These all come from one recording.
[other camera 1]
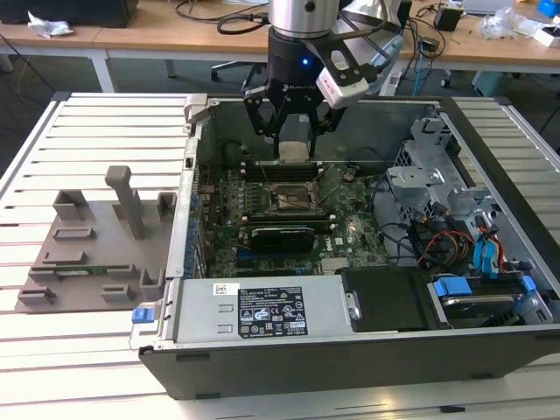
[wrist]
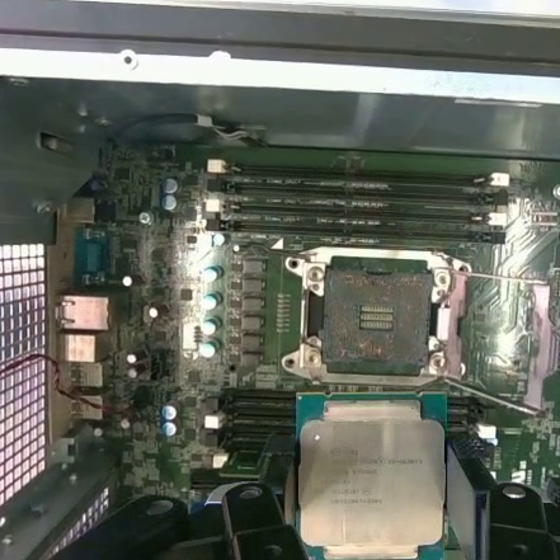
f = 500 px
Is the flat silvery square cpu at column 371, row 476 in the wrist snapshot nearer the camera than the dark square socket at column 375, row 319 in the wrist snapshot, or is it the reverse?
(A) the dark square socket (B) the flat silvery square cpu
(B)
